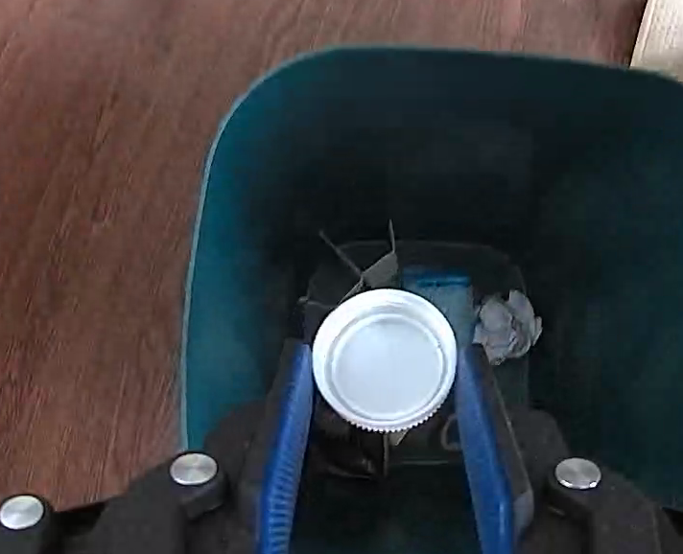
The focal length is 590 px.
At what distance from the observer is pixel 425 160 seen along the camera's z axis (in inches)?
12.20

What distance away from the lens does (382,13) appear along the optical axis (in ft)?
1.70

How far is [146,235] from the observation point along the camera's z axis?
492 mm

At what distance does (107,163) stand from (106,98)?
2.59 inches

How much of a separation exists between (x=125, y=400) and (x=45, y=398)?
0.08 m

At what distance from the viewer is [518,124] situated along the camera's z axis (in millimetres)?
257

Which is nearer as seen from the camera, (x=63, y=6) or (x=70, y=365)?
(x=70, y=365)

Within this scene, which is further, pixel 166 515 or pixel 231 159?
pixel 231 159

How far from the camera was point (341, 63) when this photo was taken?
210mm

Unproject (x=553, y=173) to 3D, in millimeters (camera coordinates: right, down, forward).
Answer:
(118, -57, 310)

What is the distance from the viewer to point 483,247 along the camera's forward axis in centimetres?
47.2

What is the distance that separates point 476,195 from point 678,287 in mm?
144

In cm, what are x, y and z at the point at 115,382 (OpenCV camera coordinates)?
(-19.4, 9.4, 47.7)

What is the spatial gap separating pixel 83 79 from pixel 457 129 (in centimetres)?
40.7

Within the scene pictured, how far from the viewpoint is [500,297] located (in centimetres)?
46.0

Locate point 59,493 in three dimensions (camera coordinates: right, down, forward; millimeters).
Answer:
(-254, 200, 465)

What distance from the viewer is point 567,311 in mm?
409

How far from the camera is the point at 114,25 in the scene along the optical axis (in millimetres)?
517

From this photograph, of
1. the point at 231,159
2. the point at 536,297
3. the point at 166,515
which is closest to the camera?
the point at 166,515

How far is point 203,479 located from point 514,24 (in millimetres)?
547

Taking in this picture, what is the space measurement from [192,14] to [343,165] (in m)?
0.32

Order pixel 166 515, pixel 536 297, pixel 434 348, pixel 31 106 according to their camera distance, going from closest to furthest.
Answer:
1. pixel 166 515
2. pixel 434 348
3. pixel 536 297
4. pixel 31 106

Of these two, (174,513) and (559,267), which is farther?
(559,267)
